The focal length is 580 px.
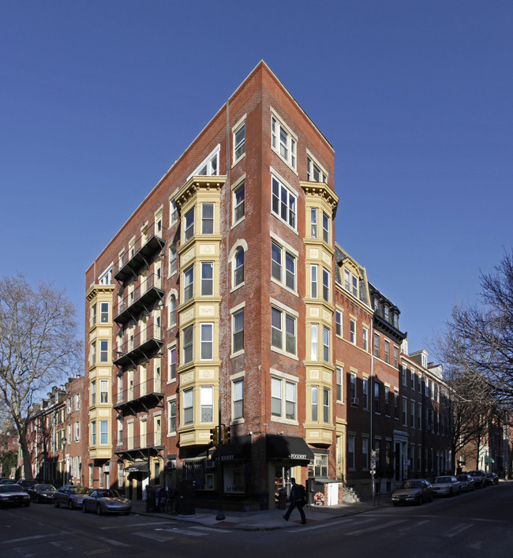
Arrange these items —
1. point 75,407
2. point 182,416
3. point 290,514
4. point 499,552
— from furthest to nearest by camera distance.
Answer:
1. point 75,407
2. point 182,416
3. point 290,514
4. point 499,552

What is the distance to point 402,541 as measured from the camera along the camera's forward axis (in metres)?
16.5

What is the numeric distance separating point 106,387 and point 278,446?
76.5 ft

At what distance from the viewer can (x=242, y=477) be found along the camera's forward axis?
27016 mm

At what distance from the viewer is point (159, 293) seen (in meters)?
37.6

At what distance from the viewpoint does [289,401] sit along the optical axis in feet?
94.4

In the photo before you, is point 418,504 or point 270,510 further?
point 418,504

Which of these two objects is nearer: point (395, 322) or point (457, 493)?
point (457, 493)

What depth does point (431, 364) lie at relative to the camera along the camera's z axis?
227 feet

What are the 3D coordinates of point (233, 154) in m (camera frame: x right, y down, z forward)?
(-1.29, -6.90, 32.19)

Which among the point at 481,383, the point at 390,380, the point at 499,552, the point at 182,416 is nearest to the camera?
the point at 499,552

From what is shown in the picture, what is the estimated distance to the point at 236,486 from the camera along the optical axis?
27422 millimetres

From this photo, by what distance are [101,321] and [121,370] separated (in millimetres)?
5539

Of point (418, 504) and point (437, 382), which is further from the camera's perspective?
point (437, 382)

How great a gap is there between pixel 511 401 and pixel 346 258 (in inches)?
573

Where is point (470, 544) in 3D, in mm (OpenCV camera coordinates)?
(5763, 7153, 15648)

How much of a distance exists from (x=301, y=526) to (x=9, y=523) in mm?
12043

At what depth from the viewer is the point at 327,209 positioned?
33.9 metres

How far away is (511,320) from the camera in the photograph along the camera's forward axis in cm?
2586

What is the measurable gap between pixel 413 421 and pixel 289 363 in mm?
26765

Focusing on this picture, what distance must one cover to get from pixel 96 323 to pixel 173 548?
106ft

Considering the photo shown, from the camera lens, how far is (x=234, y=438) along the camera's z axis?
90.4 feet

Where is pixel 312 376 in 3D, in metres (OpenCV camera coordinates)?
(2.94, 5.06, 30.31)
